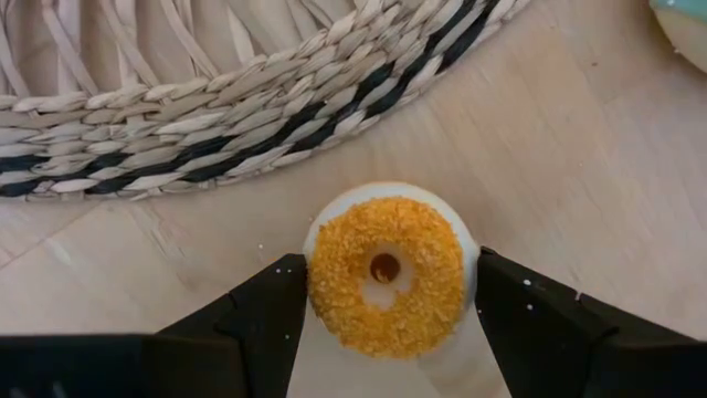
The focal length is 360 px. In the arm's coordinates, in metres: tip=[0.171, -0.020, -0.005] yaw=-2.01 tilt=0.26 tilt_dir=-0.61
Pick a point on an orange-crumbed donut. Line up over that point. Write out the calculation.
Orange-crumbed donut: pixel (386, 275)
Going straight down, the gripper lands at: (390, 262)
Gap right in the picture ≈ -0.002 m
Gap up in the picture ≈ 0.000 m
Picture right, in the arm's axes = (cos(yaw), sin(yaw)) = (cos(-2.01), sin(-2.01)) = (-0.425, -0.905)
Picture up, in the arm's axes = (-sin(yaw), cos(yaw)) = (0.905, -0.425)
Move = gap right × picture right + gap up × picture up = -0.002 × (-0.425, -0.905) + 0.000 × (0.905, -0.425) = (0.001, 0.002) m
Goal = tip + move = (0.171, -0.020) + (0.001, 0.002) = (0.172, -0.018) m
Distance to move = √(0.001² + 0.002²) = 0.002 m
Already lined up (within 0.02 m)? 0.002 < 0.02, so yes
